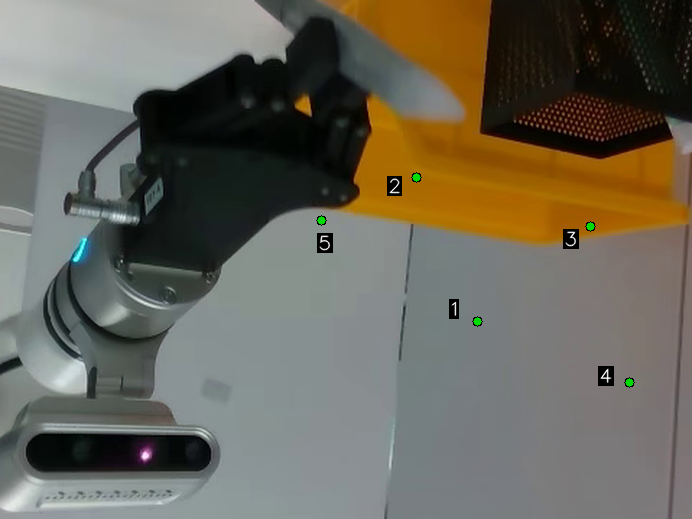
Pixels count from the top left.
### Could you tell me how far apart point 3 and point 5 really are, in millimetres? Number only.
414

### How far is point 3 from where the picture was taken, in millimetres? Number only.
607

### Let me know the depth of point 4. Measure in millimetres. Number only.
641

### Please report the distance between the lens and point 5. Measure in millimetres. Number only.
973

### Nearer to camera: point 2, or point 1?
point 2

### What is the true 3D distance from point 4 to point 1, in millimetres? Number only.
217

